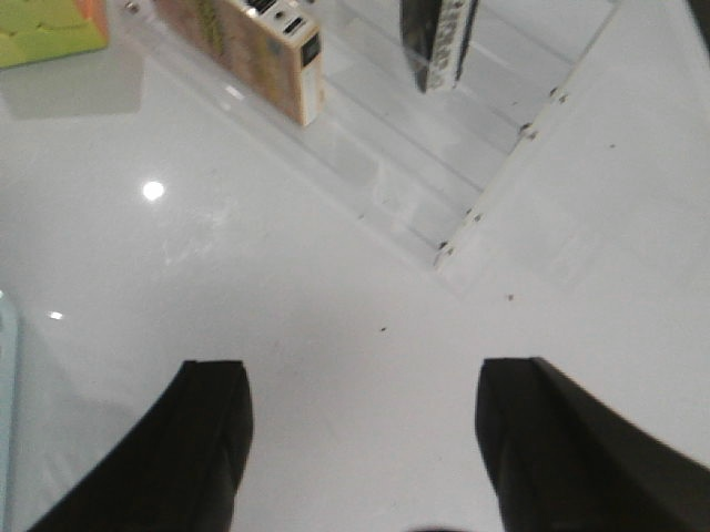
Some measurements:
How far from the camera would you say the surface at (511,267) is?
It's about 14.7in away.
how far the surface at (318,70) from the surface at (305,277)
5.4in or so.
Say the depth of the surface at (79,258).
14.6in or so.
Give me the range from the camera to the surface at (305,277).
14.5in.
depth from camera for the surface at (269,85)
Its depth is about 15.2in.
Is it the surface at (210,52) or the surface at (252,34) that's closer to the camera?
Looks like the surface at (252,34).
